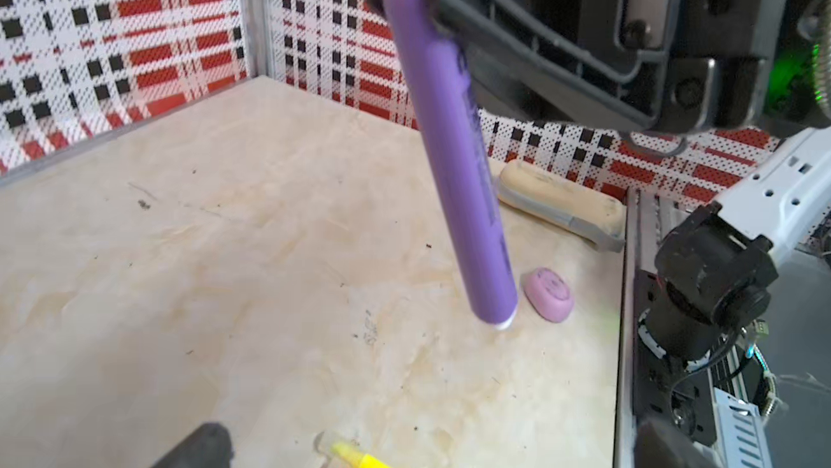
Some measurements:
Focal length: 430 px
the yellow pen near [335, 447] side relative to gripper (left/right): left
the yellow pen near [335, 447] ahead of fingertips along the approach axis: 15.3 cm
